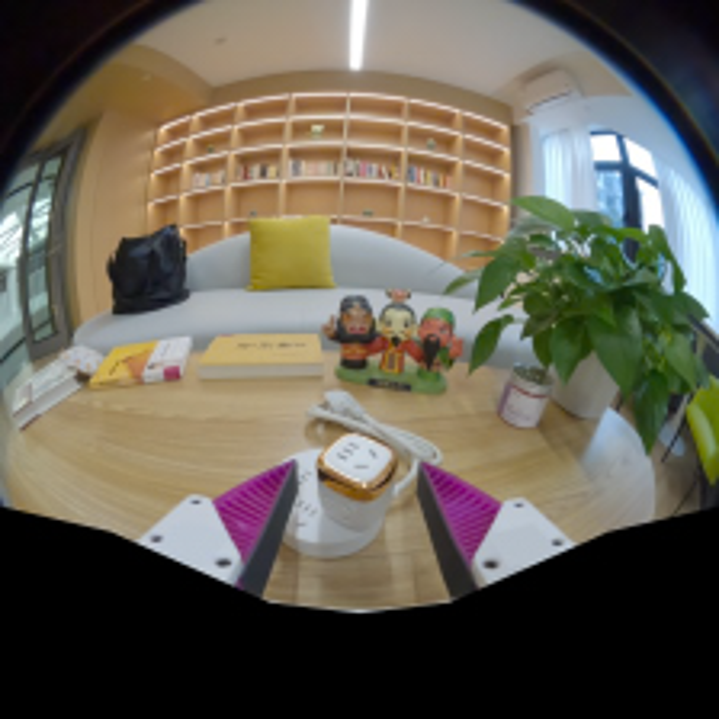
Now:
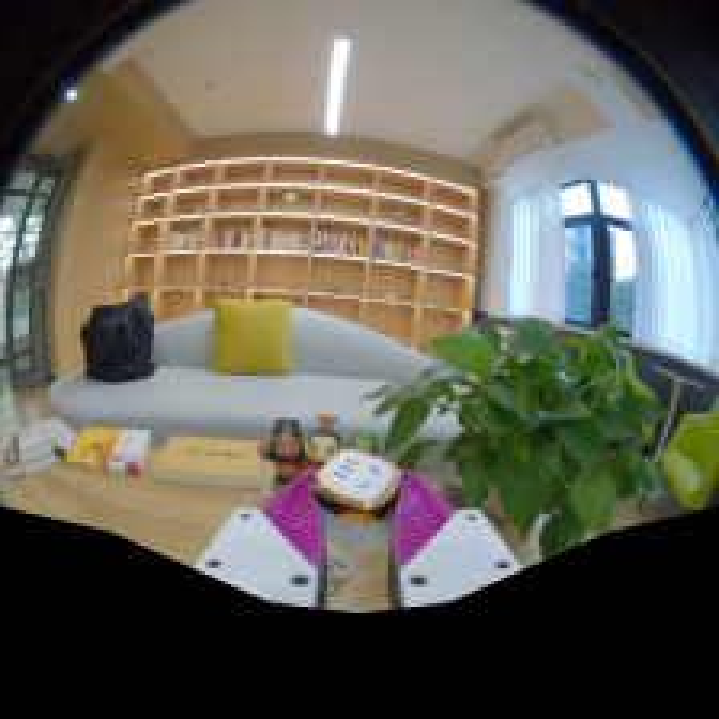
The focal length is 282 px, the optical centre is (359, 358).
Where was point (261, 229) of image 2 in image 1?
[289, 160]
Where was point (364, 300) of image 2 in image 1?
[399, 222]
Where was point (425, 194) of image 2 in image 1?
[455, 125]
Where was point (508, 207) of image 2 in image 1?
[540, 143]
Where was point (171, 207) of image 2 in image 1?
[191, 150]
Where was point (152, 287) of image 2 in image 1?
[178, 226]
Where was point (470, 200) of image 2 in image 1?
[501, 134]
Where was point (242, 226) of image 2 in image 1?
[268, 159]
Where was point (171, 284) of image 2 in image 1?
[197, 221]
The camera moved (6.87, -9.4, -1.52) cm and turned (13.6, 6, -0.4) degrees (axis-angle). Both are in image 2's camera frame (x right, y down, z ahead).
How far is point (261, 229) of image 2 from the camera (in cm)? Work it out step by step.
Same point in image 1: (289, 160)
Lens distortion: too large to triangulate
Depth ≈ 246.1 cm
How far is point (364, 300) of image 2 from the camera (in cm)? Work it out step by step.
Same point in image 1: (399, 222)
Lens distortion: too large to triangulate
Depth ≈ 266.3 cm
